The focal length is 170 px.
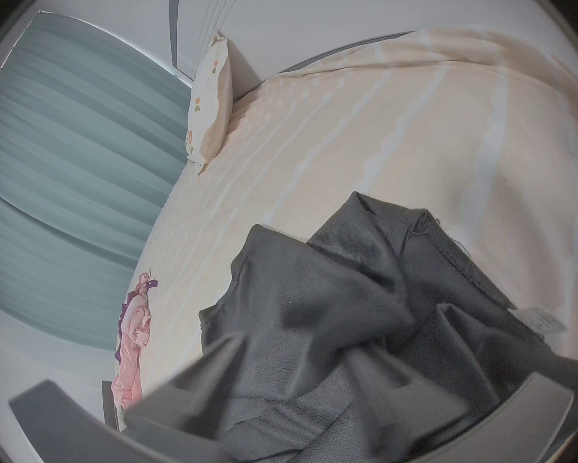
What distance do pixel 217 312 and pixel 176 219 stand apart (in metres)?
0.452

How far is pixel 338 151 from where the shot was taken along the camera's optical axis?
16.5 cm

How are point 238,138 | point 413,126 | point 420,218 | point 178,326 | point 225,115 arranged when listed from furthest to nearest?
point 225,115, point 238,138, point 178,326, point 413,126, point 420,218

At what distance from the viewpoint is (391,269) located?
8.5 centimetres

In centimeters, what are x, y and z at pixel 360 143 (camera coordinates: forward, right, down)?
(15.2, 6.9, -8.4)

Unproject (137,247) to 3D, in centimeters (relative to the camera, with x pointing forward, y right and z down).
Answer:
(122.9, -132.5, 12.4)

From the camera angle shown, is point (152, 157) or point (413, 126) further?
point (152, 157)

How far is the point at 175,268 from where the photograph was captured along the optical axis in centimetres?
33.2

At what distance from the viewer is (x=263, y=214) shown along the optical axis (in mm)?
196

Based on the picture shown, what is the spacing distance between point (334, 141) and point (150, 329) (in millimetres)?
565

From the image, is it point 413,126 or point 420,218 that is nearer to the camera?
point 420,218

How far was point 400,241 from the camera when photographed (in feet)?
0.295

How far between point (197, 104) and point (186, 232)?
40.8 centimetres

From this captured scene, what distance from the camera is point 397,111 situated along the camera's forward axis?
5.53 inches

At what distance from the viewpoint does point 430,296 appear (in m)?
0.068

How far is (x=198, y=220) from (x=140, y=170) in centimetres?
128.0

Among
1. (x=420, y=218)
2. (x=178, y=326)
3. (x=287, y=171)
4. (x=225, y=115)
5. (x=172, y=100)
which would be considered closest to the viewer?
(x=420, y=218)

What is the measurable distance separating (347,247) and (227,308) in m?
0.139

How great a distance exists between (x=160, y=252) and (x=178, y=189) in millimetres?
372

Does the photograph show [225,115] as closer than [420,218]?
No

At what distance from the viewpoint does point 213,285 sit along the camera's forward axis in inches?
8.12

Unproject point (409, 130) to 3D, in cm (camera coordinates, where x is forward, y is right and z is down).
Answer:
(12.1, 10.3, -8.8)

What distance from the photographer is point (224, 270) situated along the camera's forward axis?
202 mm
